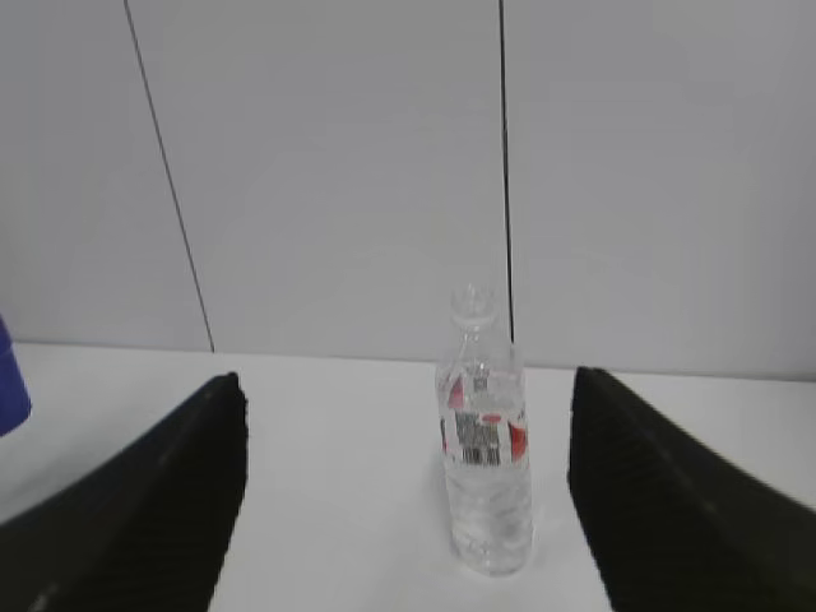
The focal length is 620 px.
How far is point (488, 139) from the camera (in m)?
0.567
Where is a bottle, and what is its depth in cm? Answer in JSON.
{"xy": [485, 440], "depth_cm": 38.5}
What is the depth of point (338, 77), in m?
0.573
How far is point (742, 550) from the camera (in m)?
0.065
